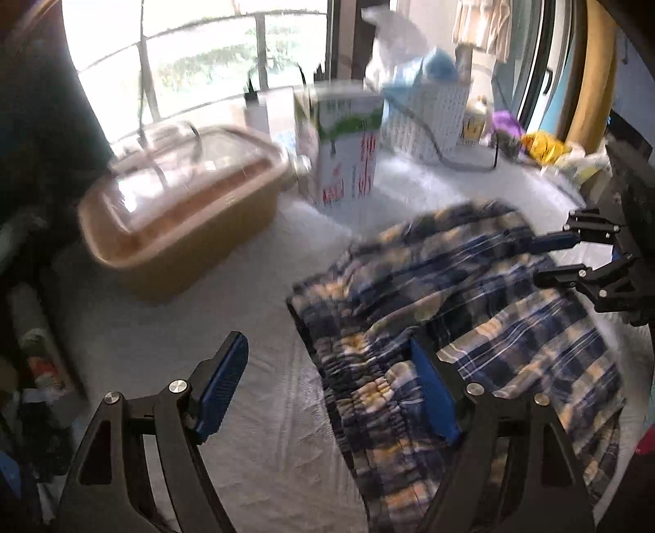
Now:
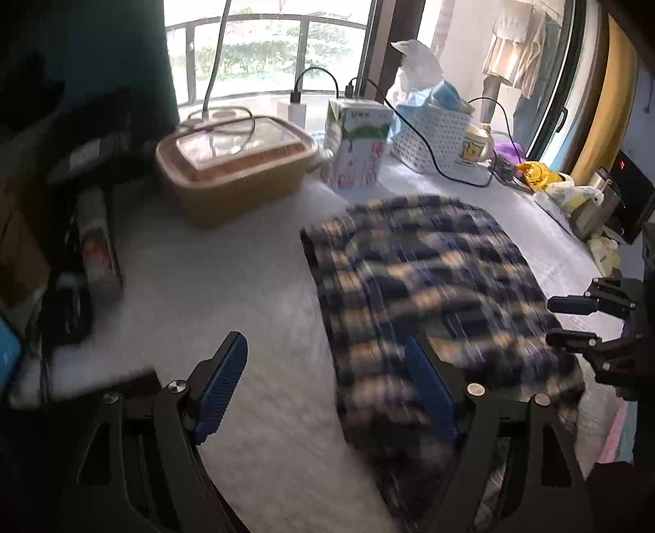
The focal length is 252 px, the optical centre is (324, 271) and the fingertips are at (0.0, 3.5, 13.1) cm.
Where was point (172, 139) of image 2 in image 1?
[99, 192]
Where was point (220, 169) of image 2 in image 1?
[164, 220]
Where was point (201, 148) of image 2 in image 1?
[137, 194]
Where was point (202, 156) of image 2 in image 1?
[139, 207]
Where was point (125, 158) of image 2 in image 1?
[46, 232]
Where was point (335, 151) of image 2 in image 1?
[313, 160]
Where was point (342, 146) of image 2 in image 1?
[321, 153]
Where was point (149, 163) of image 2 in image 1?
[75, 231]
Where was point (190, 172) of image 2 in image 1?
[128, 236]
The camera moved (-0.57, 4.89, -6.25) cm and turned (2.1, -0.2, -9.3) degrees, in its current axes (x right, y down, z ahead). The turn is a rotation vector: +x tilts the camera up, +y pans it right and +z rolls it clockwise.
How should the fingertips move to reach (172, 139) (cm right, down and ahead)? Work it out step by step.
Match in image 1: (99, 192)
Lens distortion: too large to triangulate
Depth by eye ≈ 20.2 cm
Right of the camera ≈ -16.0 cm
Down from the camera ≈ -13.9 cm
From the fingertips = (right, down, depth) − fingertips = (-16.0, -13.9, 20.2) − (0.0, 3.5, 13.1) = (-16.0, -17.4, 7.1) cm
Between the fingers? no
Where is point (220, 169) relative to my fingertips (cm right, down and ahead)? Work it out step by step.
Match in image 1: (164, 220)
Lens distortion: too large to triangulate
Depth by eye ≈ 19.4 cm
Right of the camera ≈ -9.1 cm
Down from the camera ≈ -8.9 cm
From the fingertips = (right, down, depth) − fingertips = (-9.1, -8.9, 19.4) − (0.0, 3.5, 13.1) = (-9.1, -12.4, 6.3) cm
Between the fingers? no
